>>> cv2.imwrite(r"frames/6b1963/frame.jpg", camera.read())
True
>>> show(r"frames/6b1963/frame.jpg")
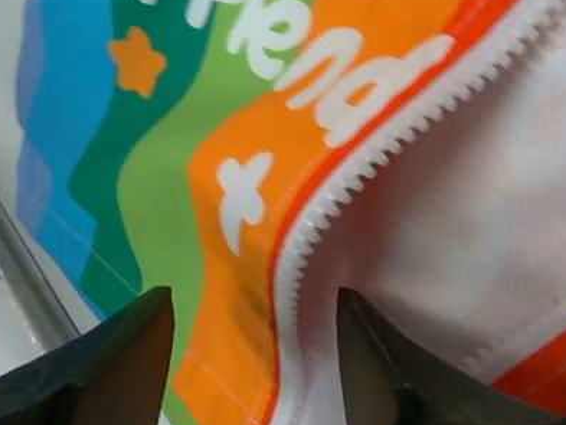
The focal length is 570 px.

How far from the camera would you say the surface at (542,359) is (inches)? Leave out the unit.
4.6
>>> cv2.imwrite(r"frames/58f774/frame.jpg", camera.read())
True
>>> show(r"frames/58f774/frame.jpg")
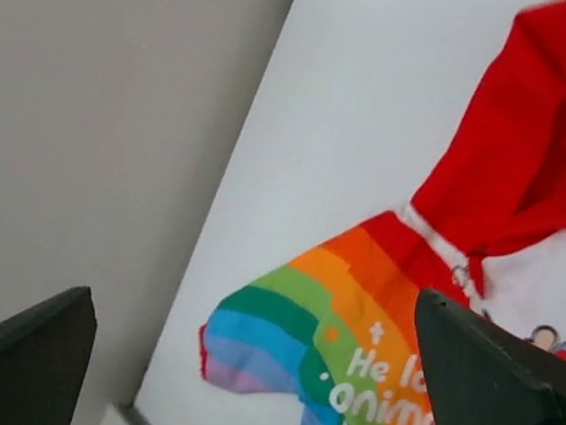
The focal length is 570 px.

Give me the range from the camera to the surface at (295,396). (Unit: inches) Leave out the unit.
23.8
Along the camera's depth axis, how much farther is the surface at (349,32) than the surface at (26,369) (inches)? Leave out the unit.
24.7
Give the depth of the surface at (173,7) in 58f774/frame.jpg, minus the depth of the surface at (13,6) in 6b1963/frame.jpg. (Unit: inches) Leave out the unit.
21.4
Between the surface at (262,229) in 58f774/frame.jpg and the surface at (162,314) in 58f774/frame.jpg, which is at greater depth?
surface at (162,314) in 58f774/frame.jpg
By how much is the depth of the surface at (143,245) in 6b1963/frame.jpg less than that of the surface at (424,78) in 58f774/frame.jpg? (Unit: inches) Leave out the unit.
16.5
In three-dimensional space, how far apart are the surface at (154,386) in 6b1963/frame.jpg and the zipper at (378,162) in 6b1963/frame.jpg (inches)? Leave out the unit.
2.7
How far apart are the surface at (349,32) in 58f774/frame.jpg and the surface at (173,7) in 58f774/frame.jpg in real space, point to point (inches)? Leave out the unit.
9.9
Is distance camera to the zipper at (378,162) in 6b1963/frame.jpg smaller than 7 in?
Yes
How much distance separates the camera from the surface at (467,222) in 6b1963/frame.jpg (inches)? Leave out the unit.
5.1
